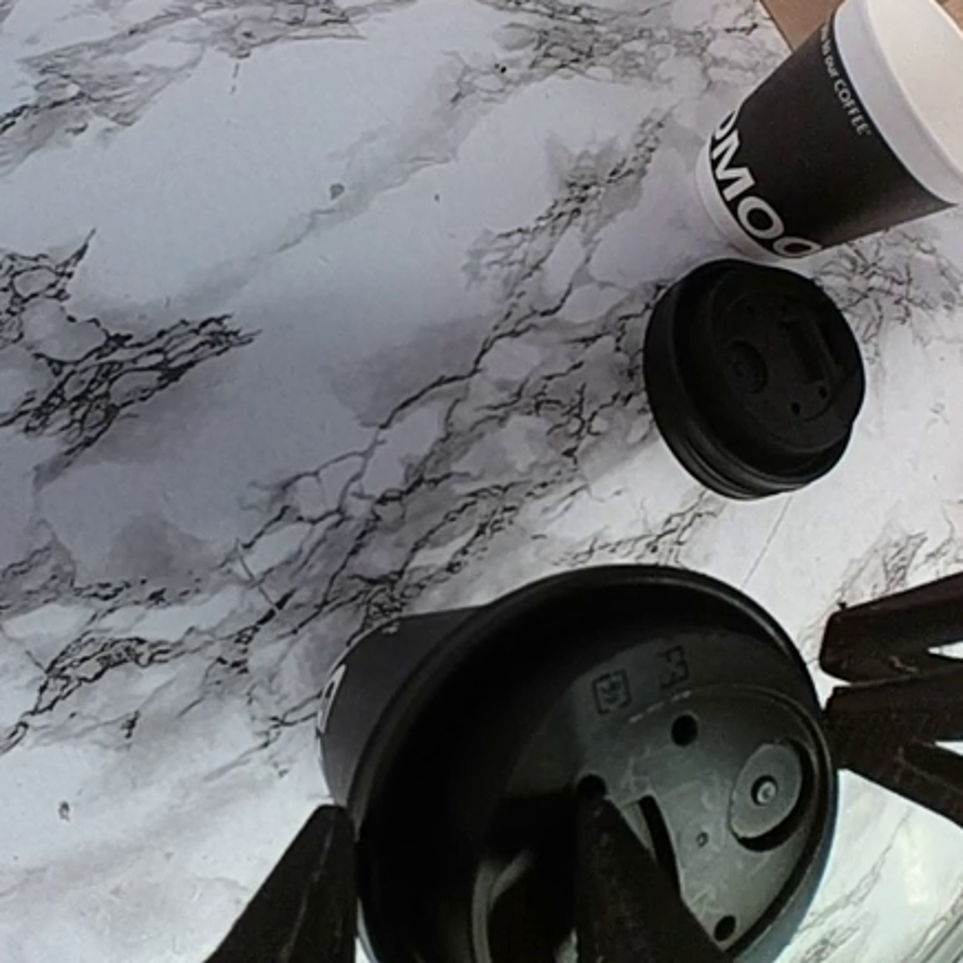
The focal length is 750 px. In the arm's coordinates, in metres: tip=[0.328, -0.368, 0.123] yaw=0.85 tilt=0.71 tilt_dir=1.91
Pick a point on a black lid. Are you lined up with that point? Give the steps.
Black lid: at (756, 378)
Spot straight below the gripper: (464, 835)
Gap right in the image: about 0.145 m
Gap up in the image: about 0.099 m
Image right, in the arm's axes = (cos(yaw), sin(yaw)) = (cos(0.85), sin(0.85)) = (0.660, 0.751)
Image up, in the arm's axes = (-sin(yaw), cos(yaw)) = (-0.751, 0.660)
Move = gap right * image right + gap up * image up = 0.145 * (0.660, 0.751) + 0.099 * (-0.751, 0.660) = (0.021, 0.174) m
Target = tip + move = (0.328, -0.368) + (0.021, 0.174) = (0.349, -0.194) m
Distance to move = sqrt(0.021^2 + 0.174^2) = 0.175 m
Lined up (within 0.02 m)? 0.175 >= 0.02, so no
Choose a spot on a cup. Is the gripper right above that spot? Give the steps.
Cup: at (877, 129)
Spot straight below the gripper: (464, 835)
Gap right in the image: about 0.150 m
Gap up in the image: about 0.165 m
Image right, in the arm's axes = (cos(yaw), sin(yaw)) = (cos(0.85), sin(0.85)) = (0.660, 0.751)
Image up, in the arm's axes = (-sin(yaw), cos(yaw)) = (-0.751, 0.660)
Move = gap right * image right + gap up * image up = 0.150 * (0.660, 0.751) + 0.165 * (-0.751, 0.660) = (-0.025, 0.222) m
Target = tip + move = (0.328, -0.368) + (-0.025, 0.222) = (0.303, -0.146) m
Distance to move = sqrt((-0.025)^2 + 0.222^2) = 0.223 m
Lined up (within 0.02 m)? 0.223 >= 0.02, so no
